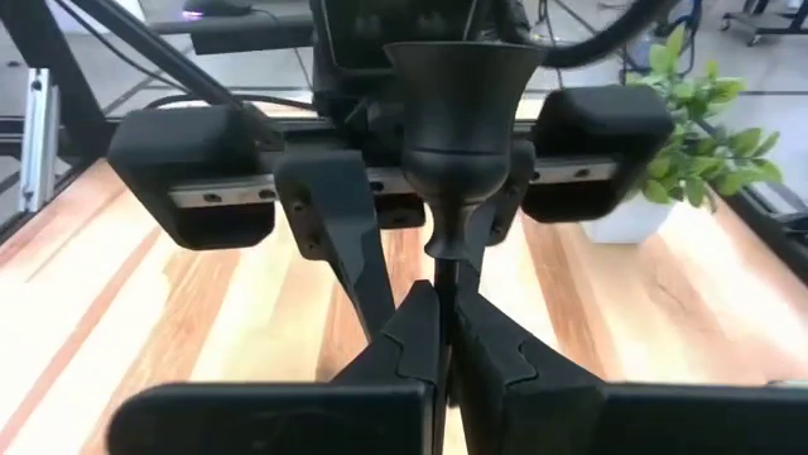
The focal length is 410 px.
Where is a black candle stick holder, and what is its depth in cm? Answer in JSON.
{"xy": [455, 89], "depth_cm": 8.2}
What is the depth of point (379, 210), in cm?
15.6
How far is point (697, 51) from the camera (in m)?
3.304
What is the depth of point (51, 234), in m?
0.397
